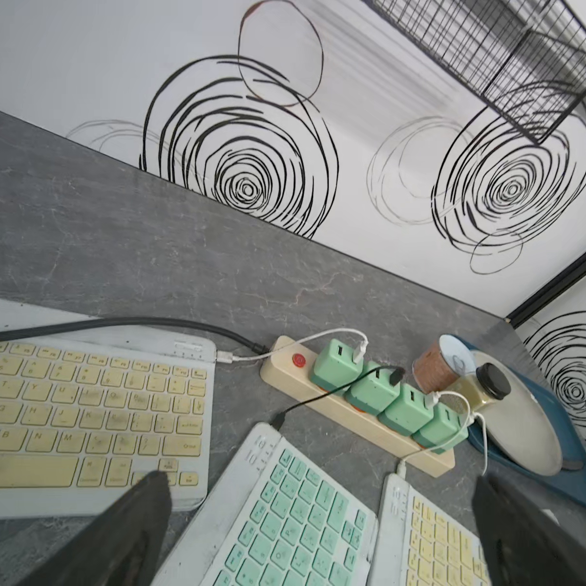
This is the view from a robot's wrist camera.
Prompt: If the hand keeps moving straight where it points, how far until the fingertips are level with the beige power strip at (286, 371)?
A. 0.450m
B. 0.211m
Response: B.

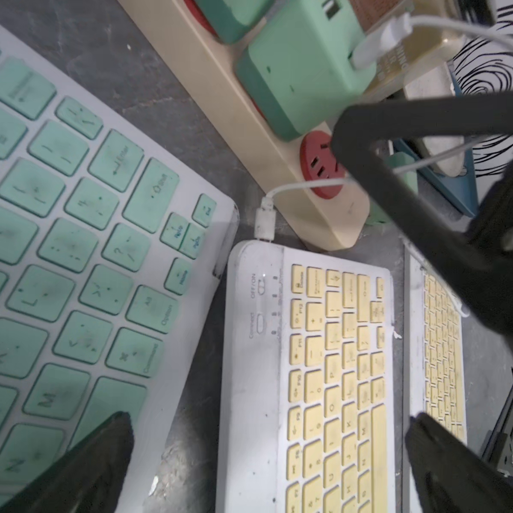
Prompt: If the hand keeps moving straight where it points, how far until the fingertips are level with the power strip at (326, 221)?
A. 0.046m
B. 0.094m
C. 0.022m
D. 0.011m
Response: B.

